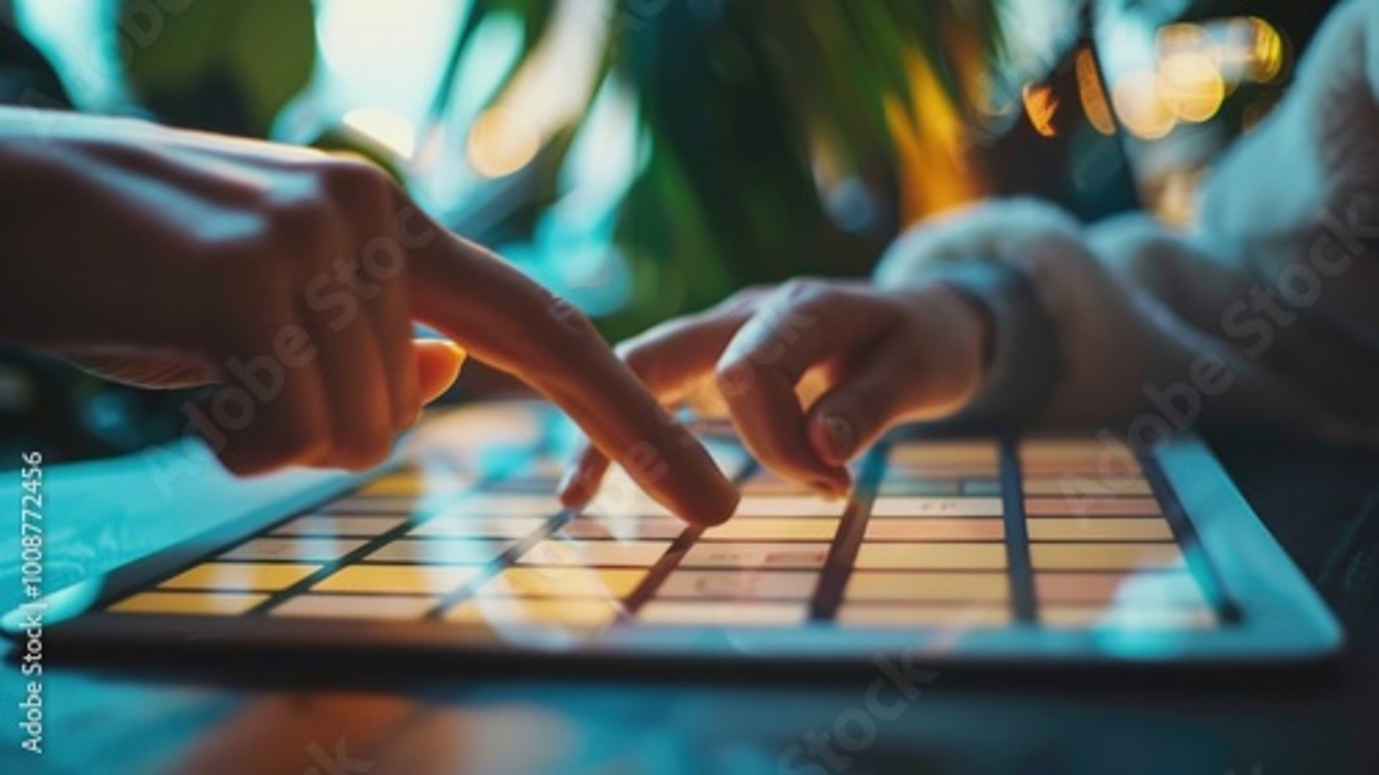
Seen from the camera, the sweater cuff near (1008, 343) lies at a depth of 79.5 cm.
